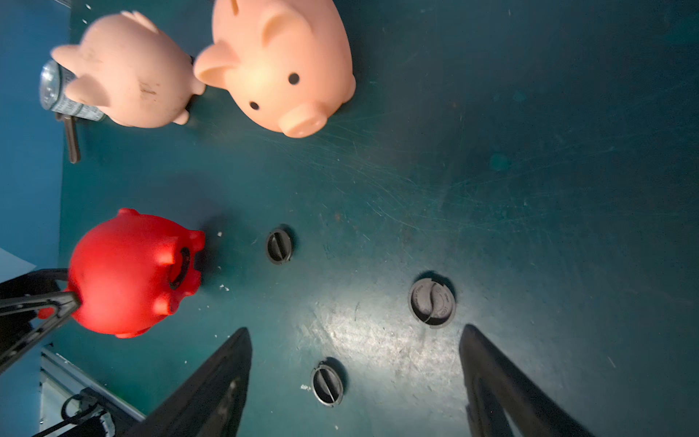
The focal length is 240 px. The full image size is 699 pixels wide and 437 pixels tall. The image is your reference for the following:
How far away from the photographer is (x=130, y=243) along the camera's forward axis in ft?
0.777

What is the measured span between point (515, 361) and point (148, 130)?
531mm

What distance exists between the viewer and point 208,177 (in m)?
0.323

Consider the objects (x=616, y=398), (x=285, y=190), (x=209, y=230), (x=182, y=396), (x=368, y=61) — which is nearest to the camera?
(x=182, y=396)

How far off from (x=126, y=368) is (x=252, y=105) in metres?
0.465

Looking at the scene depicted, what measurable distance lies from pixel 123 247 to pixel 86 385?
0.413 m

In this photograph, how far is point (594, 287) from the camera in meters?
0.159

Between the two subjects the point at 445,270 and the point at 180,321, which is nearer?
the point at 445,270

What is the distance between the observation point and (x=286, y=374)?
257 mm

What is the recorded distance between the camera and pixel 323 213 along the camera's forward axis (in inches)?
9.71

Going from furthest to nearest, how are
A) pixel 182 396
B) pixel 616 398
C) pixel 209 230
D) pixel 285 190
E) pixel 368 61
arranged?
1. pixel 209 230
2. pixel 285 190
3. pixel 368 61
4. pixel 616 398
5. pixel 182 396

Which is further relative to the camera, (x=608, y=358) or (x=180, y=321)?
(x=180, y=321)

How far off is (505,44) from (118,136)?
573 millimetres

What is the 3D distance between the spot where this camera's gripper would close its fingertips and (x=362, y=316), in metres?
0.137

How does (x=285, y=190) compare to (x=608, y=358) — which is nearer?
(x=608, y=358)

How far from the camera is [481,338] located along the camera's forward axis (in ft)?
0.290

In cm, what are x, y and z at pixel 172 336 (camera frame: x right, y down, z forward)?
(-24.6, 16.8, 34.1)

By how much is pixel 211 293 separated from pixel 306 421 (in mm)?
177

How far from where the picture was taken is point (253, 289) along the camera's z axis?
0.923ft

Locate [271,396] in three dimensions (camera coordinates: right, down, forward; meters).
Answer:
(-0.084, 0.191, 0.265)

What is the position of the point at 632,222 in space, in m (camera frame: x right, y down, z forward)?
(0.178, 0.009, 0.153)

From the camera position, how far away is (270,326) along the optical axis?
0.883 feet

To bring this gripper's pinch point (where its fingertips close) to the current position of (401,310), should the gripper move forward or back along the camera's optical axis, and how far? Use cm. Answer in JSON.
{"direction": "forward", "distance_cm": 11.5}

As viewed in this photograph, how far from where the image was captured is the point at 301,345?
9.87 inches

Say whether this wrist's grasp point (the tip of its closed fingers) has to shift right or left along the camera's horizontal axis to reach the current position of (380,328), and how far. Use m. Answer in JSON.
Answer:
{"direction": "right", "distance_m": 0.028}

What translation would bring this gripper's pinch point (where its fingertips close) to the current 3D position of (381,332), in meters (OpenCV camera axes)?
(0.029, 0.053, 0.122)
